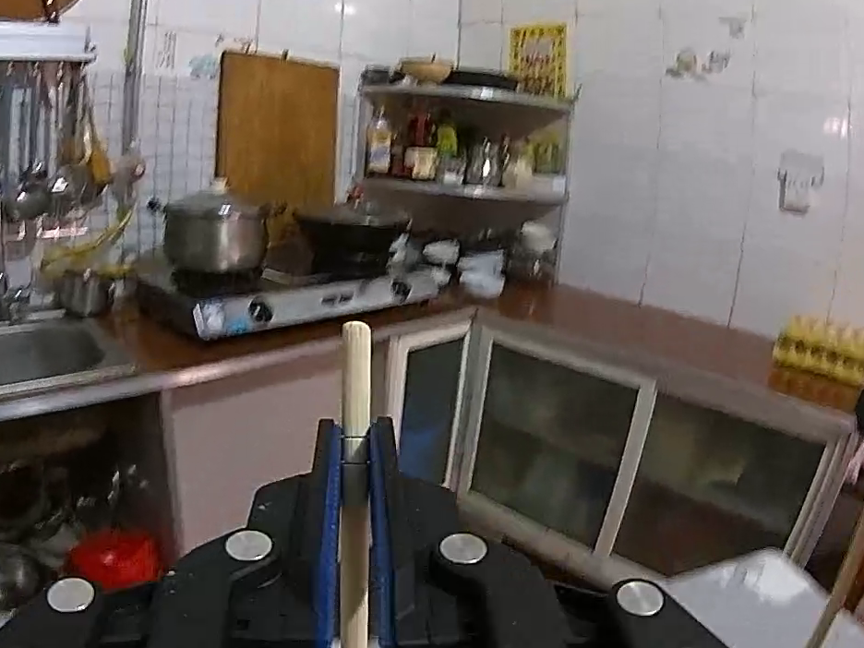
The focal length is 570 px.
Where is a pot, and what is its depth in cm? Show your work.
Location: (212, 232)
Edges: (163, 215), (266, 239)
Span in the image = sqrt((266 - 163)^2 + (239 - 215)^2) = 106 px
Real span ≈ 24.3 cm
Depth = focal length * real span / span in the image = 570 * 24.3 / 106 = 130.7 cm
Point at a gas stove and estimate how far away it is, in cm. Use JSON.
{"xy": [202, 306], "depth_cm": 109.7}
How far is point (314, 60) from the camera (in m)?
1.727
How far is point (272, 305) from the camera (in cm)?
119.9
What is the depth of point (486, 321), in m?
1.551
